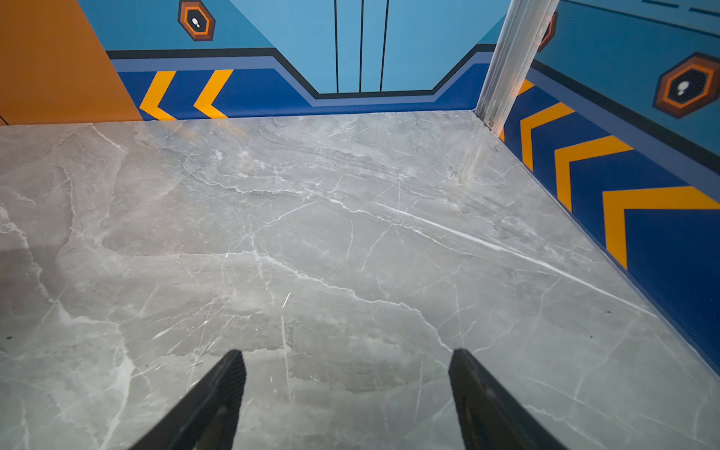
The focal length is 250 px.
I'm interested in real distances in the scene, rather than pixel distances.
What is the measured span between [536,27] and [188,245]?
19.79 inches

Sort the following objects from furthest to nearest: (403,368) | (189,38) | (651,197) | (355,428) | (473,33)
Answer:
(473,33)
(189,38)
(651,197)
(403,368)
(355,428)

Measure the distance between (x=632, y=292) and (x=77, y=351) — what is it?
0.410 m

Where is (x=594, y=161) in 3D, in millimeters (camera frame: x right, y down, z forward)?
(281, -63, 294)

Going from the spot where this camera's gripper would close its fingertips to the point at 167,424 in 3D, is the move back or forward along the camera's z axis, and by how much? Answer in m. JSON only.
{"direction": "back", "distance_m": 0.032}

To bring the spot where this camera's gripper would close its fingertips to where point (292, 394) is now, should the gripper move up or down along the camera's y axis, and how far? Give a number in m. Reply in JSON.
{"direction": "down", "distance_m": 0.049}

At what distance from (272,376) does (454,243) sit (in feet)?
0.580

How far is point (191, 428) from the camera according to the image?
6.4cm

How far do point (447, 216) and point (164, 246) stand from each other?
26.6cm

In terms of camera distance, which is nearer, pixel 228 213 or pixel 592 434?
pixel 592 434

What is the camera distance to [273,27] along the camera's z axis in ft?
1.152

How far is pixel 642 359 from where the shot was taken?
6.68 inches

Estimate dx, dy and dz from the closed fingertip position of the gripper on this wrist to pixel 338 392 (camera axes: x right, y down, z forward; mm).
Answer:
(-8, 49, 60)

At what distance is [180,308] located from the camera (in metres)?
0.188

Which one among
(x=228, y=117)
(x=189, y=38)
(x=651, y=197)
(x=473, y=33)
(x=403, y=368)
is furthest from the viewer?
(x=228, y=117)

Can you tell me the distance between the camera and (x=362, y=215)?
25.5 cm

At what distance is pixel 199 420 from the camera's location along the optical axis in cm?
6.8

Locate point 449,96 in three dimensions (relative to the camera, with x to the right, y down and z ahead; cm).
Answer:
(16.7, -19.8, 43.9)

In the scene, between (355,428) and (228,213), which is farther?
(228,213)

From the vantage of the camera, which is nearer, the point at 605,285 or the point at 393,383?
the point at 393,383

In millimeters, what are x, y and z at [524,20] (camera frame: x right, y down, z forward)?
(242, -263, 357)

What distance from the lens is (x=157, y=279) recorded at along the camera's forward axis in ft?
0.667

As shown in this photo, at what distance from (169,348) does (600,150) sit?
1.473ft

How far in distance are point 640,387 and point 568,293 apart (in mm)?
61

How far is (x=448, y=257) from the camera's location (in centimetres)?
22.2

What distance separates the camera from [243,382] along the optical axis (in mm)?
95

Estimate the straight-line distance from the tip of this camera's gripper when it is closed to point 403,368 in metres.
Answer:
0.087
